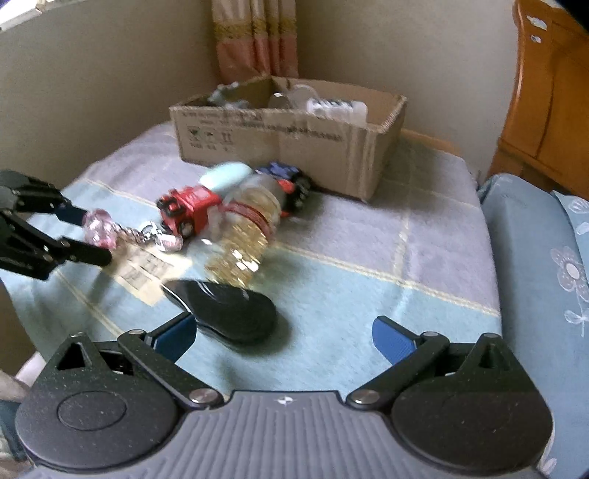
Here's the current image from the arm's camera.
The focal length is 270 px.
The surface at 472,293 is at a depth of 18.6 centimeters.
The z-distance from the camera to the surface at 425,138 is 41.4 centimeters.
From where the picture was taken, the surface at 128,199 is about 28.0 centimeters away.
